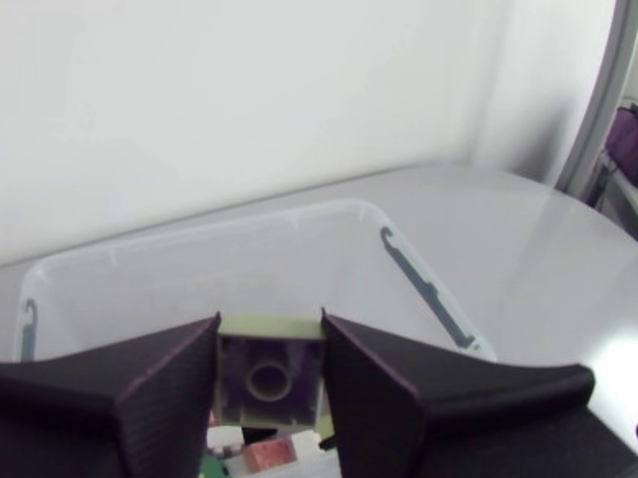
The distance of the surface at (206, 400) from the surface at (62, 348) is about 21 centimeters.
Looking through the camera, the surface at (206, 400) is about 9 centimeters away.
Relative to the camera, the surface at (214, 349) sits at a depth of 9 centimeters.
The photo places the surface at (474, 61) at a depth of 67 centimeters.
The surface at (449, 322) and the surface at (211, 139) sit about 40 centimeters from each other.
